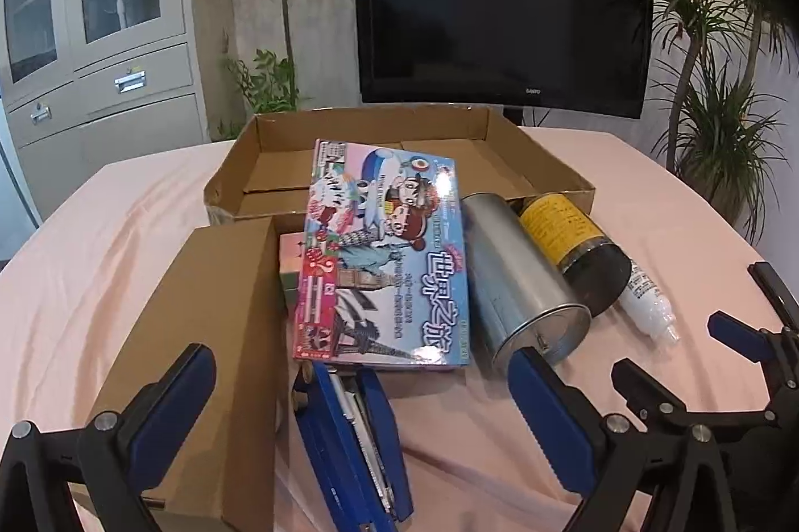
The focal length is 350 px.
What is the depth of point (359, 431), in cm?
19.6
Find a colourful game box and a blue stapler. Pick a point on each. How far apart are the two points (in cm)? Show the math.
Colourful game box: pixel (381, 287), depth ~ 26.2 cm
Blue stapler: pixel (343, 412), depth ~ 20.3 cm
Difference across the image ~ 7.8 cm
Depth difference = 26.2 - 20.3 = 5.9 cm
Total distance = sqrt(difference across the image**2 + depth difference**2) = sqrt(7.8**2 + 5.9**2) = 9.8 cm
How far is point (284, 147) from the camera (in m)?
0.621
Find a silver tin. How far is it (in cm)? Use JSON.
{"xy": [555, 320], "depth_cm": 21.7}
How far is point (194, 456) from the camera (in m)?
0.118
